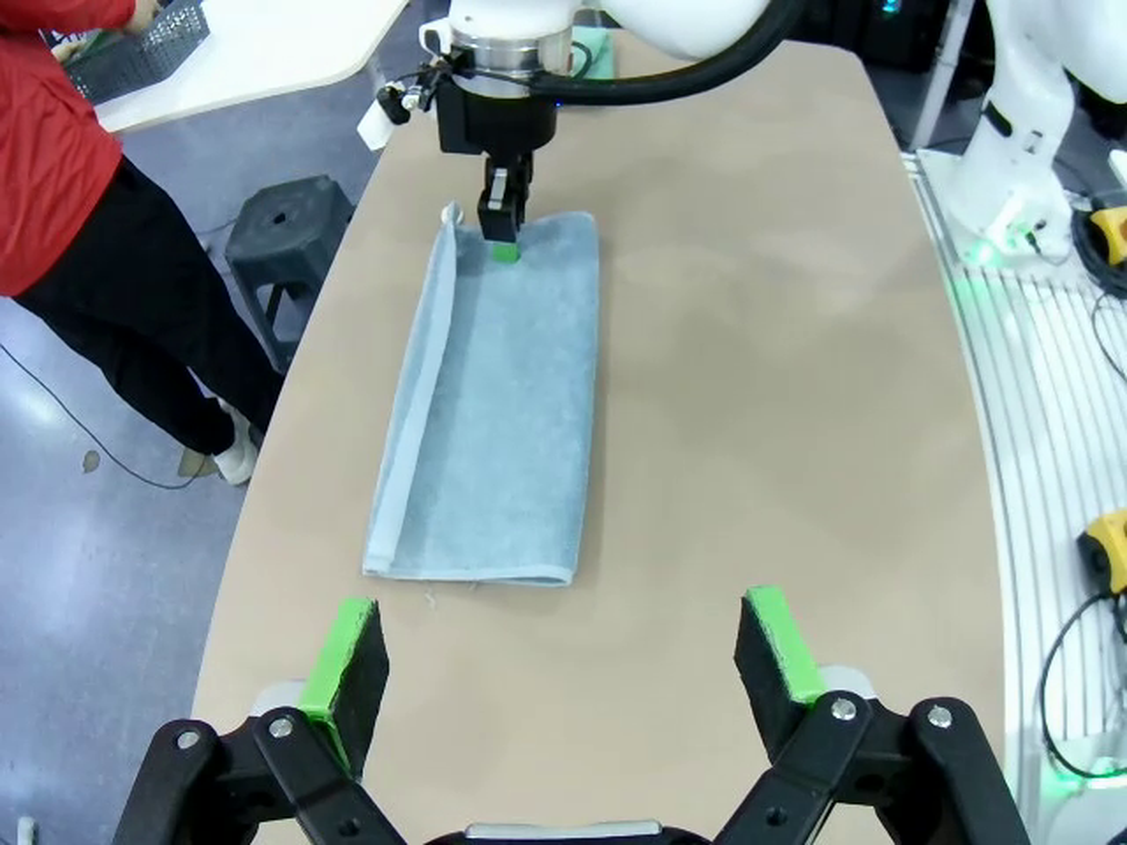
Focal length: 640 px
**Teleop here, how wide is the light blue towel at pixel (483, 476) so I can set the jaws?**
15.9 cm

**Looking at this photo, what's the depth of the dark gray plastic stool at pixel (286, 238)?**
131.1 cm

